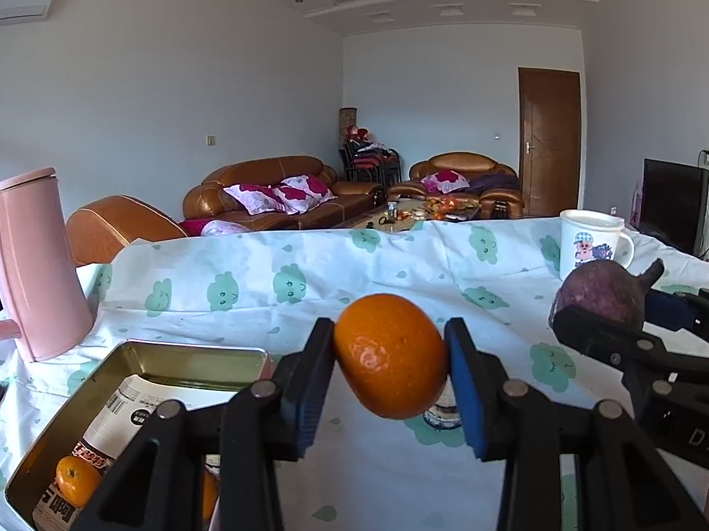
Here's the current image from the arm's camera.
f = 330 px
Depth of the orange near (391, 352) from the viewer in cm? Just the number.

9.8

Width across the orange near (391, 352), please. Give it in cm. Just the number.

3.4

